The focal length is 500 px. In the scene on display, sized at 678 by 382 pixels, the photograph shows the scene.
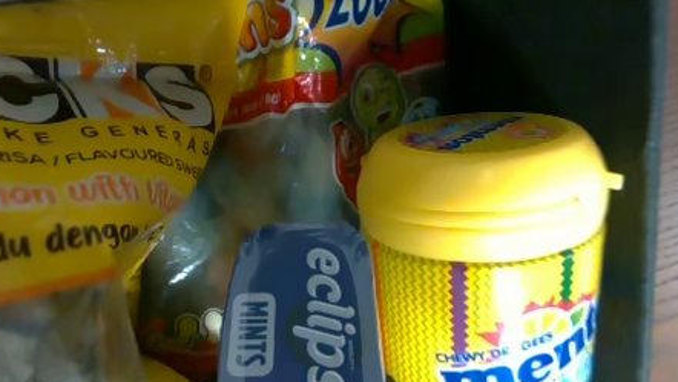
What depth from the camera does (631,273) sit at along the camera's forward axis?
0.122 meters

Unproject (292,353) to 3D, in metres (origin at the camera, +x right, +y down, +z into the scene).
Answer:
(-0.007, 0.023, 0.070)

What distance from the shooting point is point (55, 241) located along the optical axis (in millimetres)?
75

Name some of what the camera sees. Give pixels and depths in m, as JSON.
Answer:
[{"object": "container wall", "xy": [542, 40], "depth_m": 0.134}]

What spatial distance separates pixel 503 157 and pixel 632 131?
0.035 m

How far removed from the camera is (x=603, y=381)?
5.29 inches

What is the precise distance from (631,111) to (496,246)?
0.151 ft

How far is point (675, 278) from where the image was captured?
0.240 m

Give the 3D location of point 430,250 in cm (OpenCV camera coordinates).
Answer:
(1.8, 1.2, 10.2)

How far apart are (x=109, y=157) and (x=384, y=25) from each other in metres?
0.091

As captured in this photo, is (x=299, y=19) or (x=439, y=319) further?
(x=299, y=19)

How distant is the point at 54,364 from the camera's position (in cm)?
8.5

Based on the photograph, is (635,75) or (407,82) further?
(407,82)

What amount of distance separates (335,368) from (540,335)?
57 mm

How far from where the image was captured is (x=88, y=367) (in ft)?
0.295

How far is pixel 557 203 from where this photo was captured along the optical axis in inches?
3.93

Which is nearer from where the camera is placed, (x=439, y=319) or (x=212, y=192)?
(x=439, y=319)

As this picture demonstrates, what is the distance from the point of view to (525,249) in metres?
0.100
